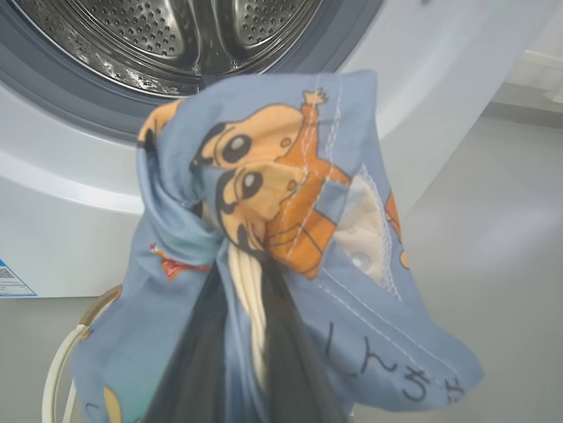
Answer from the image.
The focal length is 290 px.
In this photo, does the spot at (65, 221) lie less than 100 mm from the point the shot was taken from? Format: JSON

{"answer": false}

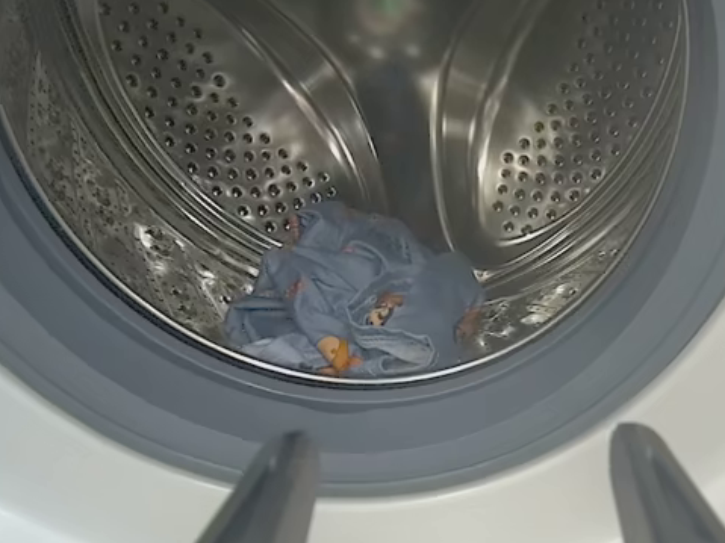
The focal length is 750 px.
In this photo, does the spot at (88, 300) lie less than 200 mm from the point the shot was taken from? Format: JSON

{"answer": false}

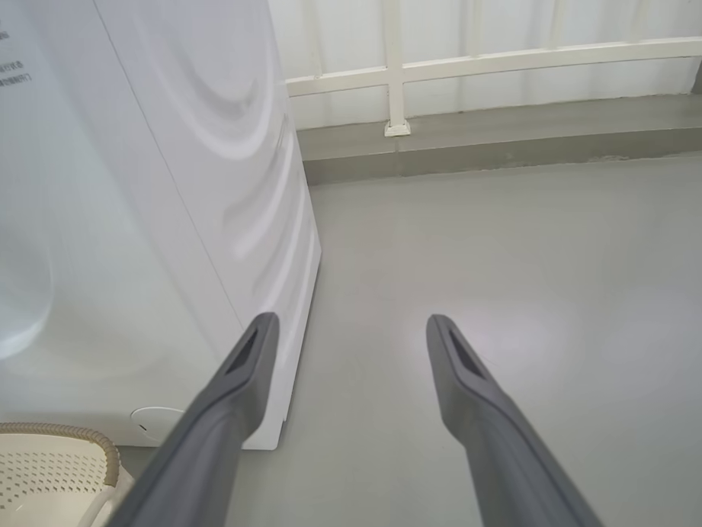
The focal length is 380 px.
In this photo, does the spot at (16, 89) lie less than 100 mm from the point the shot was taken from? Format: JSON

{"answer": false}

